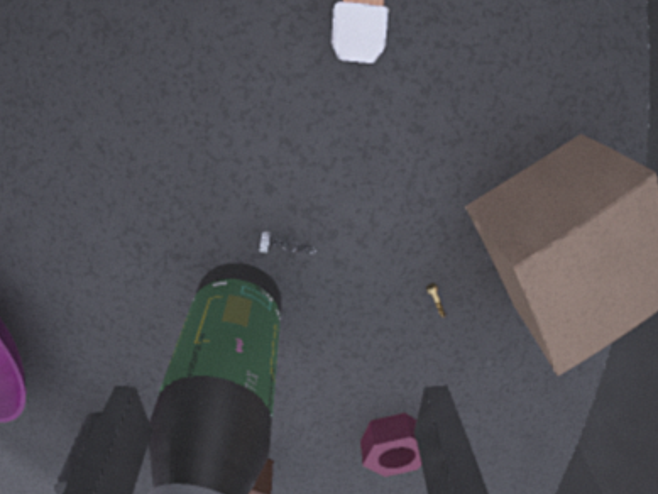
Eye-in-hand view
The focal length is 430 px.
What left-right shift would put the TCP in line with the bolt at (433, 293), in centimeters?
7.0 cm right
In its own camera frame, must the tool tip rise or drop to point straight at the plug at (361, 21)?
Up
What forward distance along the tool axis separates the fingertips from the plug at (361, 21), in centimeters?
Roughly 8.1 cm
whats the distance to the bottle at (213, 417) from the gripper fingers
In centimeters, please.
Roughly 2.4 cm
